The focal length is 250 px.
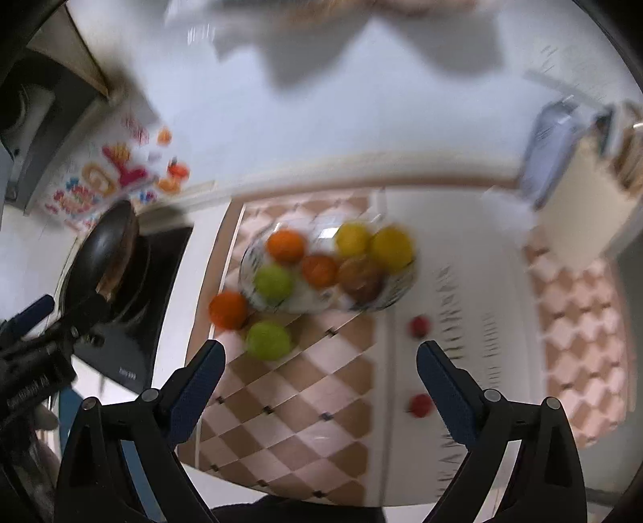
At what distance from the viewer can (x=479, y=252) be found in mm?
340

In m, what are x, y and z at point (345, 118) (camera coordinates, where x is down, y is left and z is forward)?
(-0.260, -0.043, 0.358)

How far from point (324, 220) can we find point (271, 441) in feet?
1.144

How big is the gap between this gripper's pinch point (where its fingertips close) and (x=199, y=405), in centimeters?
7.2

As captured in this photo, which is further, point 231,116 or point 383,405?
point 231,116

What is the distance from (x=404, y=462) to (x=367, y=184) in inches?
18.31

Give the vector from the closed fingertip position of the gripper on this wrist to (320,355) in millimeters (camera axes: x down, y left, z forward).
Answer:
(75, 1, 199)

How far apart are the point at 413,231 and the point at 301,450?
37.1cm

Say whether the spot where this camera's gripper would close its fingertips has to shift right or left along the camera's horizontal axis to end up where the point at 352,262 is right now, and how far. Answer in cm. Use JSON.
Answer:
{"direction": "right", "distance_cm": 3.9}

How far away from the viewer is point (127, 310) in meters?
0.389

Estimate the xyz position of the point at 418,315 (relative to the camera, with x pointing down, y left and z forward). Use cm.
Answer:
(5.5, -13.0, 30.7)

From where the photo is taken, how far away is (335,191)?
46.2 cm

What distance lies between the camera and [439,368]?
3.30 inches

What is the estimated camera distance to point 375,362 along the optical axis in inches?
12.12

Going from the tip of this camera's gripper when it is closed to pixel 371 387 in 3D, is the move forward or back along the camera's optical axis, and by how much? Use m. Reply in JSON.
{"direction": "forward", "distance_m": 0.164}

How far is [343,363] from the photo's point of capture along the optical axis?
0.316 meters

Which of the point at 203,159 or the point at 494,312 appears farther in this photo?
the point at 203,159

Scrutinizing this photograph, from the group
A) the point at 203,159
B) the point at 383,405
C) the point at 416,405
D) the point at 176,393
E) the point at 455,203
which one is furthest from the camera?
the point at 203,159

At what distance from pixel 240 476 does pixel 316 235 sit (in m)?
0.403

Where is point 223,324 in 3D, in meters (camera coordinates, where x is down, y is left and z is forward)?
(0.074, 0.141, 0.339)

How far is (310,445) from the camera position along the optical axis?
271 millimetres

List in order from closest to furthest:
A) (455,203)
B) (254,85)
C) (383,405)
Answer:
(383,405) → (254,85) → (455,203)

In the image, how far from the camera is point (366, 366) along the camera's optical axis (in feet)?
1.008

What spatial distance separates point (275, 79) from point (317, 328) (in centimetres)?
38.7

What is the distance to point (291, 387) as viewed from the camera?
1.034 ft

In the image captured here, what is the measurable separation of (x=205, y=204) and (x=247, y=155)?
182 millimetres
